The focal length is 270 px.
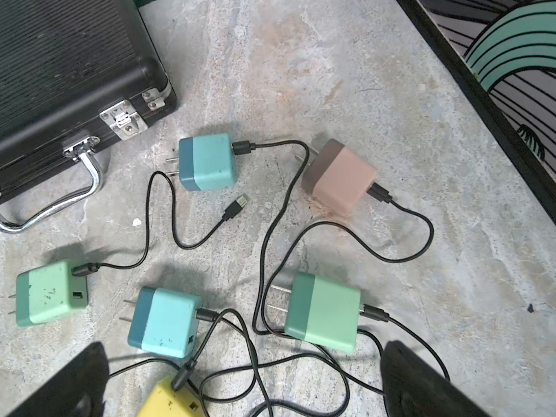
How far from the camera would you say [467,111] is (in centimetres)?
26.8

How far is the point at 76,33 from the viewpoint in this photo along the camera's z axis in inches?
8.85

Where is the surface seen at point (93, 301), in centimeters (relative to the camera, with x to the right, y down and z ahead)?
(-16.3, 7.6, 22.4)

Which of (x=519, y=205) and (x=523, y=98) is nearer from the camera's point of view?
(x=519, y=205)

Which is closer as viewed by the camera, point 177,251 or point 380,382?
point 380,382

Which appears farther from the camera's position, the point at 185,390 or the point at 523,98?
the point at 523,98

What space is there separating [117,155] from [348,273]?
0.798 ft

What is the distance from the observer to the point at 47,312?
0.196 m

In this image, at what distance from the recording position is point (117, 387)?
0.206 m

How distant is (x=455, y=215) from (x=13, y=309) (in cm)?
39.1

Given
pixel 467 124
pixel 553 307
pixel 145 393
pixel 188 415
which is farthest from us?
pixel 467 124

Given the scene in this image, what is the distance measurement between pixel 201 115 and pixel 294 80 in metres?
0.100

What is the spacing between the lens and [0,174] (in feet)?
0.697

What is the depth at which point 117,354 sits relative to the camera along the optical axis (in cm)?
21.3

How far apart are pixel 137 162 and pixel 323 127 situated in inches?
7.31

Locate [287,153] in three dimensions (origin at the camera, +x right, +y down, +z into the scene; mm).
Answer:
(7, -49, 261)

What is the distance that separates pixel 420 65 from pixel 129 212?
12.10 inches

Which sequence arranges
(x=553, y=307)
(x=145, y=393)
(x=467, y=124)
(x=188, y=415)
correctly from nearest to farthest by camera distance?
(x=188, y=415)
(x=145, y=393)
(x=553, y=307)
(x=467, y=124)

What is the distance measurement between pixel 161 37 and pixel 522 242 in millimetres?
388

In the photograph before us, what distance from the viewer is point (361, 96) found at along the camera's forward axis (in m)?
0.275

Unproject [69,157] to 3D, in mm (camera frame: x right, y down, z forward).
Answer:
(-197, -45, 233)

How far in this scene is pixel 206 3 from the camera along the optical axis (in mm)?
312

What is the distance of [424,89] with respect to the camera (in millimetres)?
275
